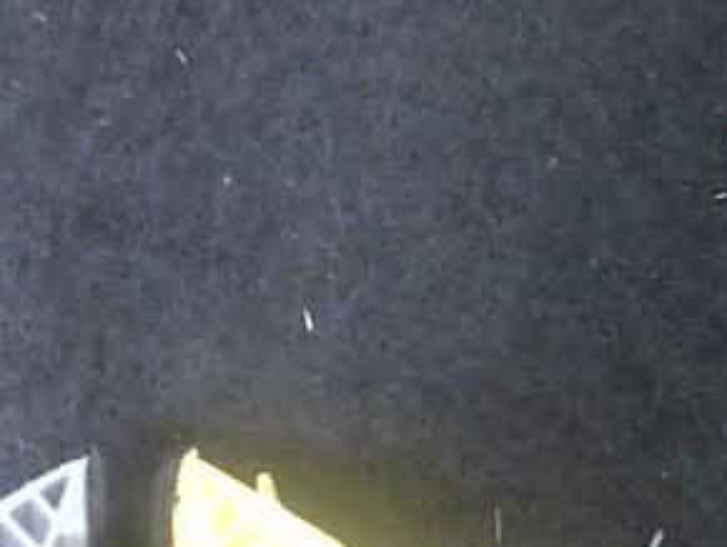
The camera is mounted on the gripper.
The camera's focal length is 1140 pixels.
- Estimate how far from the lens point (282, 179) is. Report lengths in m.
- approximately 0.134 meters
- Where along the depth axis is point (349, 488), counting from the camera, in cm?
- approximately 13.3 centimeters
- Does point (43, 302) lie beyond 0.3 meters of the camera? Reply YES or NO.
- NO
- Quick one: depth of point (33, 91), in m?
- approximately 0.128 meters
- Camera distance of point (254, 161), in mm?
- approximately 133 millimeters
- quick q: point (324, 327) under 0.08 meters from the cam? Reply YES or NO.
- NO
